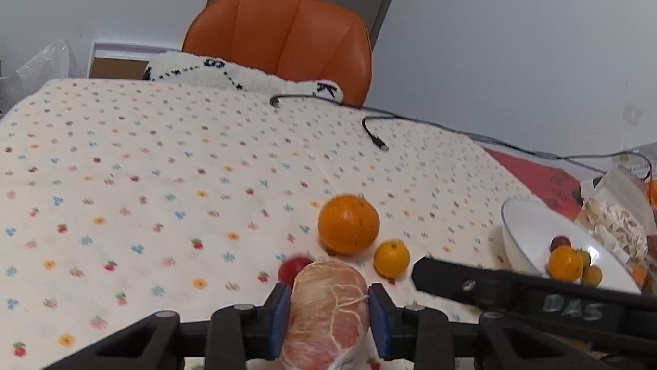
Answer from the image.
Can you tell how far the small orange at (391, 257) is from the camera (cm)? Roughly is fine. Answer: 23 cm
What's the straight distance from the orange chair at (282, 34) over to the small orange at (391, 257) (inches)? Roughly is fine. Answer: 32 in
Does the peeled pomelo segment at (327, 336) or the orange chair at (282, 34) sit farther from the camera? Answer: The orange chair
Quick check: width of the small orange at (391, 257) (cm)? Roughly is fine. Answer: 3 cm
